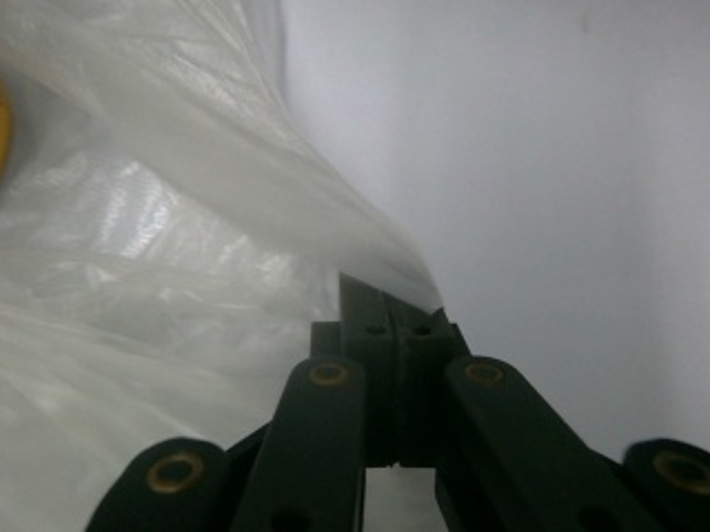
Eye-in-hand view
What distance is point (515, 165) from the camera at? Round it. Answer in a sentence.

It's roughly 6 inches from the lens.

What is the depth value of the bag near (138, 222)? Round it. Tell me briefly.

6 inches or so.

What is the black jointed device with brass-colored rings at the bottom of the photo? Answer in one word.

Gripper

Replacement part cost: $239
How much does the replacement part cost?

$239

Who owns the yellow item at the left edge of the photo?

Can't tell from the photo

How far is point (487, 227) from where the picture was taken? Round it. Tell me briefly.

6 inches, roughly.

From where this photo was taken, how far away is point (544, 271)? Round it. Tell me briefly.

About 6 inches.

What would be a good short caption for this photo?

A black robotic gripper pinches the edge of a translucent plastic bag against a pale background.

